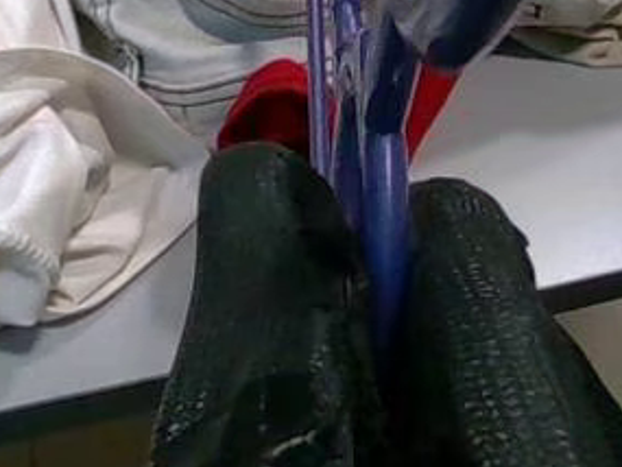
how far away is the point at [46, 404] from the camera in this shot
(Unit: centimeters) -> 28.0 cm
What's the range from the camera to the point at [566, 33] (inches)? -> 18.0 in
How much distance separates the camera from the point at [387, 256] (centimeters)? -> 7.6 cm
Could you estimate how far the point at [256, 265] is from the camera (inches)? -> 2.8 in
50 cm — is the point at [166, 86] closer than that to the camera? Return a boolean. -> true
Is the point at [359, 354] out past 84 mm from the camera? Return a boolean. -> false
